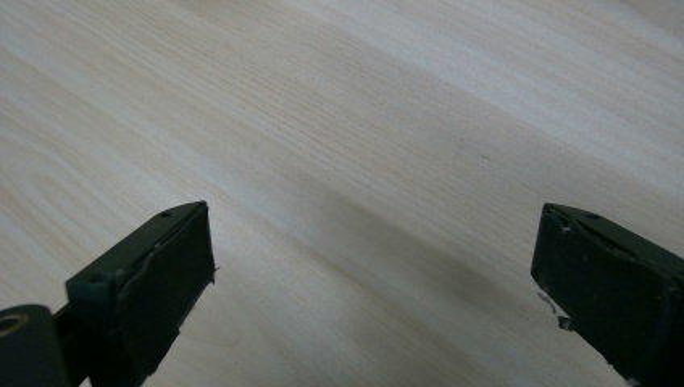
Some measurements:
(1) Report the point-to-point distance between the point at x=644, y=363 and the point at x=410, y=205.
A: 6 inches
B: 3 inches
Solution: B: 3 inches
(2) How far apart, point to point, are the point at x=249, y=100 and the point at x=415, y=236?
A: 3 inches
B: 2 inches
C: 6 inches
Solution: A: 3 inches
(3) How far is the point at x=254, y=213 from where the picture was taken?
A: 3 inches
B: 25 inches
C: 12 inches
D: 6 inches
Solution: D: 6 inches
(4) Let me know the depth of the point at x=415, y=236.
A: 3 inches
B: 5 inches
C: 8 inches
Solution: B: 5 inches
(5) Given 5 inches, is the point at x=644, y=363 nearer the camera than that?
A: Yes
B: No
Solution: A: Yes
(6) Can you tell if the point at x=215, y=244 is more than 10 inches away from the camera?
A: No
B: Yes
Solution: A: No
